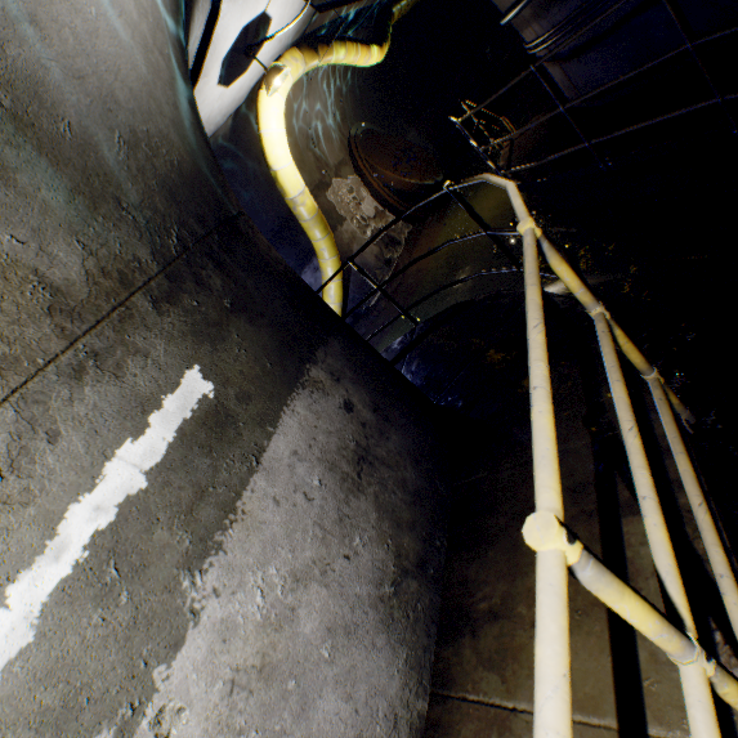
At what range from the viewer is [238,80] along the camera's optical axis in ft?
18.1

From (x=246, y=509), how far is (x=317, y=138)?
9.41 metres

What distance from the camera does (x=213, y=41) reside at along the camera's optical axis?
4214 millimetres

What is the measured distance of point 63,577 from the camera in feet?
4.29

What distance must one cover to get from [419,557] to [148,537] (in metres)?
1.50

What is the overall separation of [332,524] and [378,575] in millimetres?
368

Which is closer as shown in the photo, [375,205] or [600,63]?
[600,63]

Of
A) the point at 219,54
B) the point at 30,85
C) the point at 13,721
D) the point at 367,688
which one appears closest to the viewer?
the point at 13,721

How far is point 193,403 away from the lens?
6.04ft

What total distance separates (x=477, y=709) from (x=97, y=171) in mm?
2889

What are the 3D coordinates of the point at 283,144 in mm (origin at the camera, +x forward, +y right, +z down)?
(6282, -1314, -3442)

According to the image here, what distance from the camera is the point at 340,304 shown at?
8379 millimetres

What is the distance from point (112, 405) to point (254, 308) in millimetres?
958

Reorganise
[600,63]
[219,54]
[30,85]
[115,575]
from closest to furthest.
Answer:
1. [115,575]
2. [30,85]
3. [219,54]
4. [600,63]

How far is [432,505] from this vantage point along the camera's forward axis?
2675 mm

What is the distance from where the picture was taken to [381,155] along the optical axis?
436 inches

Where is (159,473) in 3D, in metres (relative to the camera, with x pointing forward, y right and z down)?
(1.62, -0.84, 0.42)

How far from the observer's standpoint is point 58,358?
1.48m

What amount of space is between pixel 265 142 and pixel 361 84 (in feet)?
22.7

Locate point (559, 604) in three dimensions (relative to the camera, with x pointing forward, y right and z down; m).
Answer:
(0.65, 0.29, 0.37)

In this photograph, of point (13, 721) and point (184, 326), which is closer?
point (13, 721)

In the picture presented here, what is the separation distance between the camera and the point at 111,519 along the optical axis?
1448mm

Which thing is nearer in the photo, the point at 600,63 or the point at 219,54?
the point at 219,54
